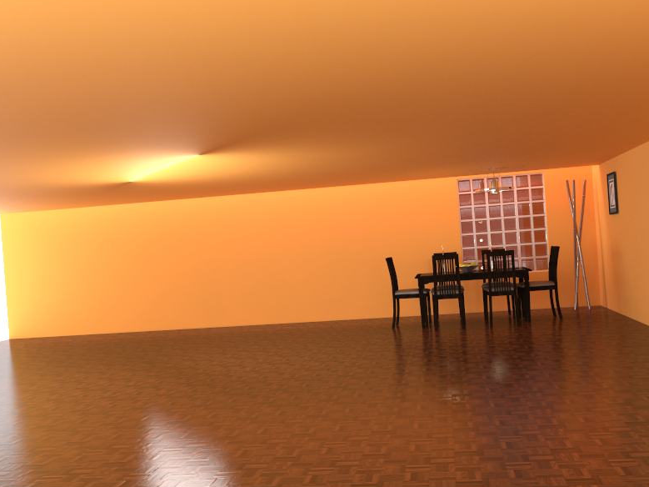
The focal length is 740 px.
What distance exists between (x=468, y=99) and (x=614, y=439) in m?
1.89

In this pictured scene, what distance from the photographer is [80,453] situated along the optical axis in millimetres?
3820

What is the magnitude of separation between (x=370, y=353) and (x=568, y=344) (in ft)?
5.56

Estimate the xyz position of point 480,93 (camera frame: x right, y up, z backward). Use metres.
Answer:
(0.82, 0.79, -3.88)

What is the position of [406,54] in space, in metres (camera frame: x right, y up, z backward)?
(0.33, 0.76, -2.97)

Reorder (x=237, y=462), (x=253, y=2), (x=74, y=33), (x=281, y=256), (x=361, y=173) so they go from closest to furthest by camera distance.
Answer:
(x=253, y=2) → (x=74, y=33) → (x=237, y=462) → (x=361, y=173) → (x=281, y=256)

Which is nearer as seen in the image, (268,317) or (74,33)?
(74,33)

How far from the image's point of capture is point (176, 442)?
3.89 metres

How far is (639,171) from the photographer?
6.98m

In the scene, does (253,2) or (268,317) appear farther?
(268,317)

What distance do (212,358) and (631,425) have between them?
4244 millimetres

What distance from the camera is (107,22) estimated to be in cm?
233

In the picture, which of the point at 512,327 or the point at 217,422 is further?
the point at 512,327

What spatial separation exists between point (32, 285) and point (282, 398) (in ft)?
22.0

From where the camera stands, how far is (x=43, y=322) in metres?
10.3

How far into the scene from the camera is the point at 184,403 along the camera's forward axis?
4.92 m

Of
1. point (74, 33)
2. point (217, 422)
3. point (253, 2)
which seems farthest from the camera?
point (217, 422)

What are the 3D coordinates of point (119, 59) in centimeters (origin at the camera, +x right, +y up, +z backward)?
(-76, 68, -277)

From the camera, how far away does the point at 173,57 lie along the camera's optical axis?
2.78 m

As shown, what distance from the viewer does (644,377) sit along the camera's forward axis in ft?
15.2

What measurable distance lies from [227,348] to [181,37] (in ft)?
17.8

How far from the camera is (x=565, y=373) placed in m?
4.97

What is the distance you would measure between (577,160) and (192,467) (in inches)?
236
